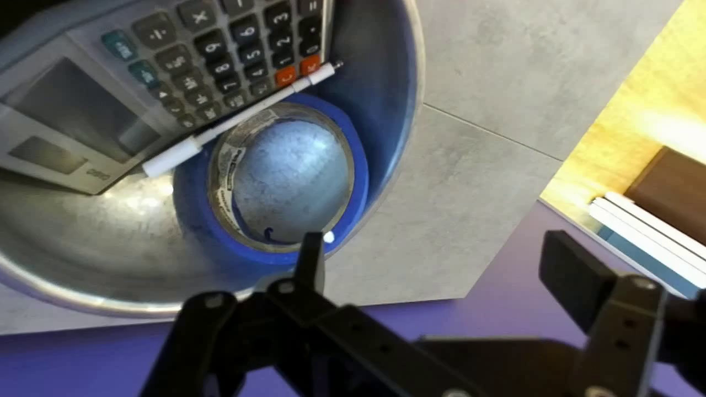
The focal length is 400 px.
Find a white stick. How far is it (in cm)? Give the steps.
Position in the image: (239, 117)
Opposite edges: (145, 173), (335, 62)
Apparent size = sqrt((335 - 145)**2 + (173 - 62)**2) = 220 px
True size ~ 11.4 cm
Depth = focal length * true size / apparent size = 400 * 11.4 / 220 = 20.7 cm
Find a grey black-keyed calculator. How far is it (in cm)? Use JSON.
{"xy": [160, 77], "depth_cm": 15.3}
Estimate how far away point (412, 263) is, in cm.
43.6
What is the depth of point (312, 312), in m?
0.101
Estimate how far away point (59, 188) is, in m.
0.180
